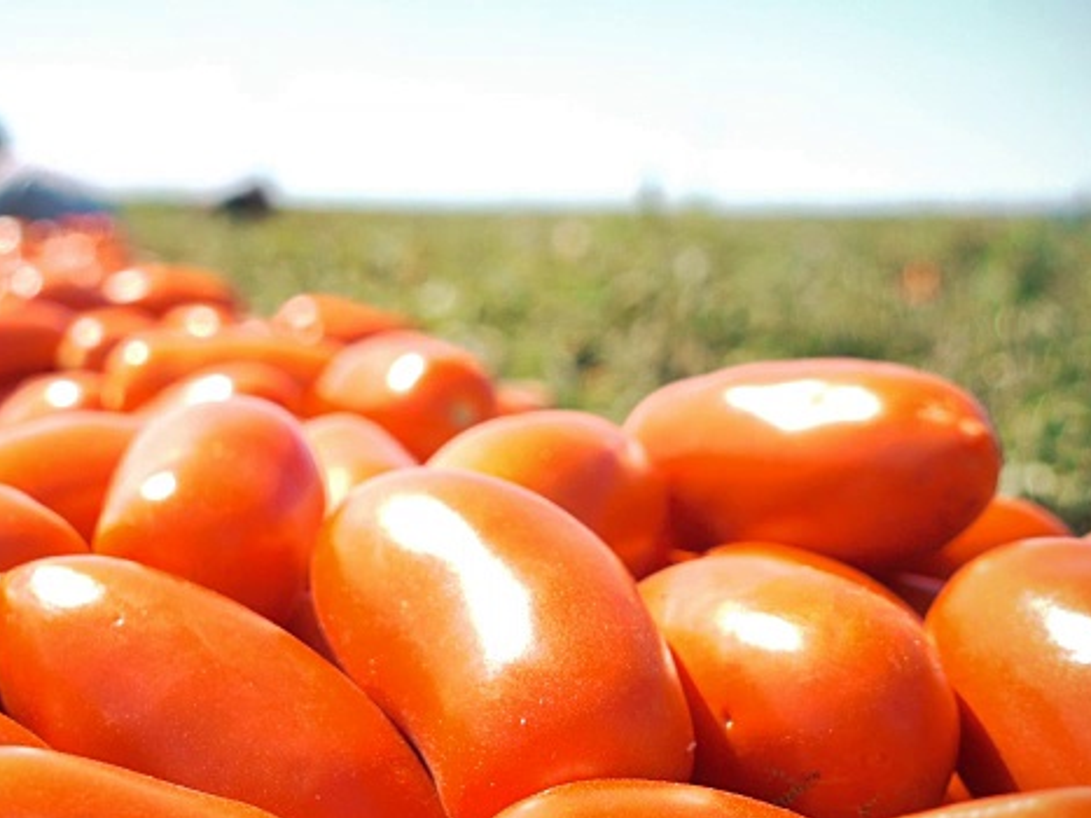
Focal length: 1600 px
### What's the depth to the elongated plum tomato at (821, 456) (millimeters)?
Roughly 303 mm

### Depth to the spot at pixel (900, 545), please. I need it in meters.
Roughly 0.307 m

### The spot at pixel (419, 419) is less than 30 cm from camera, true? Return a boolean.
False

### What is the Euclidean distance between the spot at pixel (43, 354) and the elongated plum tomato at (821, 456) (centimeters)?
Roughly 22.3 cm

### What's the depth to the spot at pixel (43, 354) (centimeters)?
Roughly 43.4 cm

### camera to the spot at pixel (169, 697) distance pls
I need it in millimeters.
Roughly 265 mm

